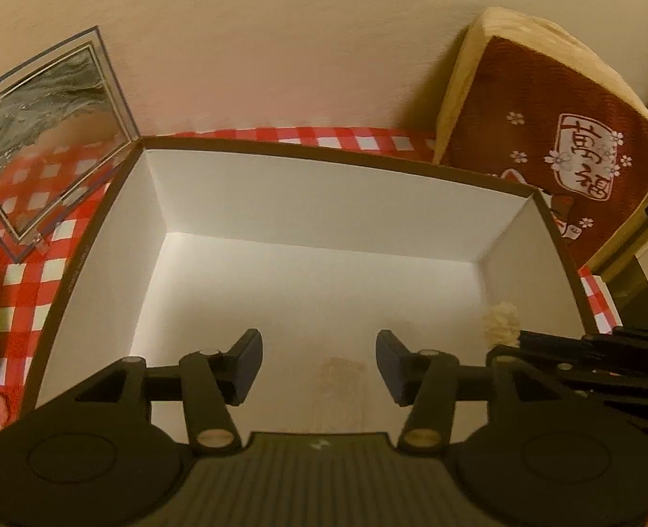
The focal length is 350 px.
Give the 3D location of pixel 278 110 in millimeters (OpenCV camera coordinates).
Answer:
(-61, -206, 448)

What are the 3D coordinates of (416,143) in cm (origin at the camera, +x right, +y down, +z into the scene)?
(13.4, -17.3, 48.1)

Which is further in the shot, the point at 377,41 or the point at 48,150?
the point at 377,41

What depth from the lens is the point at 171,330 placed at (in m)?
0.275

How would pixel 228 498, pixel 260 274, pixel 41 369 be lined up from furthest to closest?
pixel 260 274 → pixel 41 369 → pixel 228 498

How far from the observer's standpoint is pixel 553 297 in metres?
0.240

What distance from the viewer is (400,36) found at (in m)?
0.386

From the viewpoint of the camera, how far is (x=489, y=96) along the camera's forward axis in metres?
0.266

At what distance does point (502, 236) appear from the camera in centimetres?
31.8

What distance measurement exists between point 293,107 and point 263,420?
15.26 inches

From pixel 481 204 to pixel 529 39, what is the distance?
0.163m

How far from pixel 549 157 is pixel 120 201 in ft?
1.223

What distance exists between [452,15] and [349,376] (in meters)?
0.453

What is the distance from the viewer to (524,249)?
28.4cm

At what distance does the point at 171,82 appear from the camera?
0.378 metres

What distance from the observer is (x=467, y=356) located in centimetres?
29.8

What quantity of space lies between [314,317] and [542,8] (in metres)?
0.543

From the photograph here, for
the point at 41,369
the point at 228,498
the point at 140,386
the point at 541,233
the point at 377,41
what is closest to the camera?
the point at 228,498

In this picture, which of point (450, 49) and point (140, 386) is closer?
point (140, 386)

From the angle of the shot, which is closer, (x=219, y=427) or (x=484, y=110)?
(x=219, y=427)

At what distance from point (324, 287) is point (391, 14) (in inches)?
13.56

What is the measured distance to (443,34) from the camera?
1.268 ft

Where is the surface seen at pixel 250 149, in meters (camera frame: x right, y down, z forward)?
(-0.056, -0.085, 0.254)
